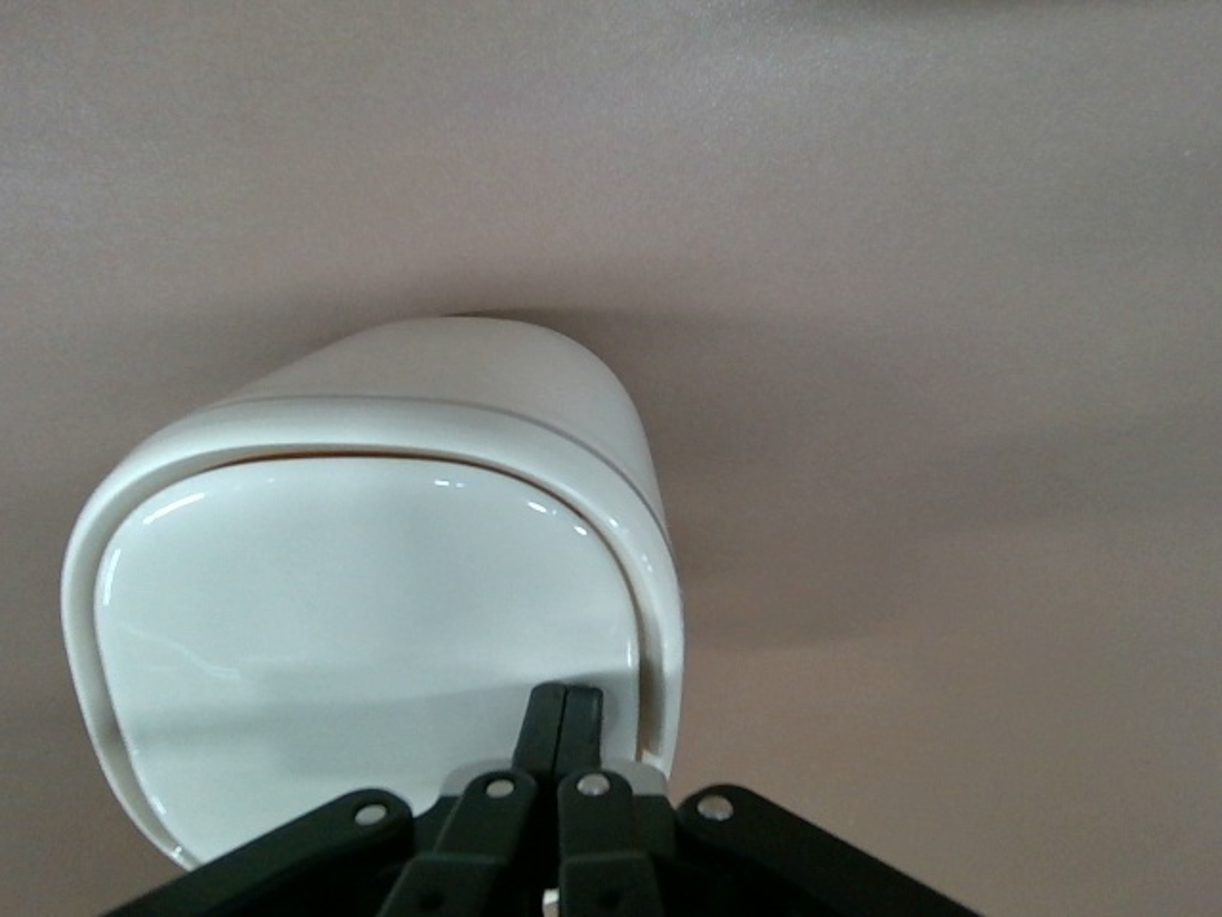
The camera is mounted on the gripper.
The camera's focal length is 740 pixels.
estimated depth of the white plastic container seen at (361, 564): 5 inches
